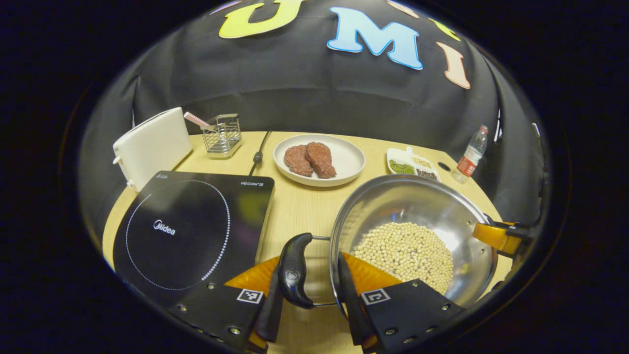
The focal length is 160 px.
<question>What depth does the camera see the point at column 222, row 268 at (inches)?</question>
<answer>Roughly 4.6 in.</answer>
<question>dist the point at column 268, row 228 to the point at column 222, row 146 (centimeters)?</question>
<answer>Roughly 29.4 cm.</answer>
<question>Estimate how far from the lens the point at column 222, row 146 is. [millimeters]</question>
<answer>Roughly 364 mm.</answer>
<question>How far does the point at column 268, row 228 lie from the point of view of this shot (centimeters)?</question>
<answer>Roughly 22.6 cm.</answer>
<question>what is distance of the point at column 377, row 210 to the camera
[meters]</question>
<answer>Roughly 0.216 m.</answer>
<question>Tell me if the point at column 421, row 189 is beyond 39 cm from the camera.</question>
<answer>No.</answer>
